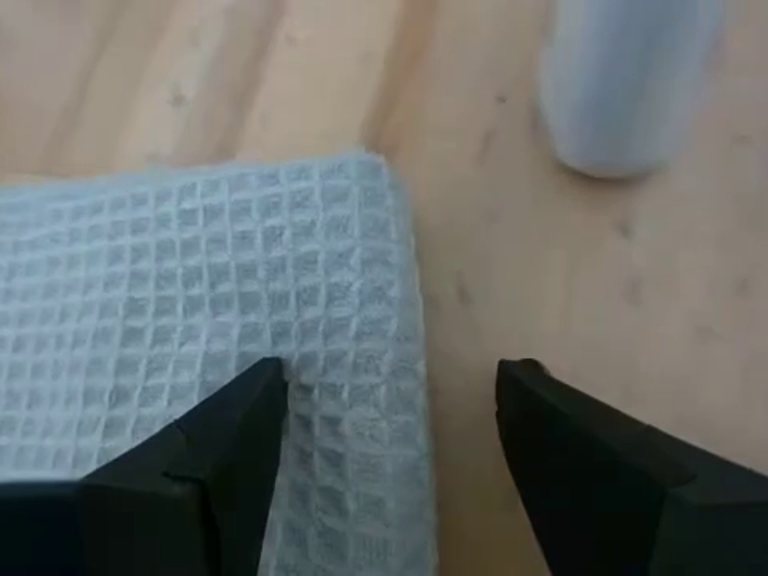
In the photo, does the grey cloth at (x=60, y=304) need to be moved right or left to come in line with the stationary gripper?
right

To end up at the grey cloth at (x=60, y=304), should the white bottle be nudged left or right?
left

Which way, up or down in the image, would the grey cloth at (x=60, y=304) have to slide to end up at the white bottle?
up

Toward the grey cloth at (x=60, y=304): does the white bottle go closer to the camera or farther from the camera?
farther

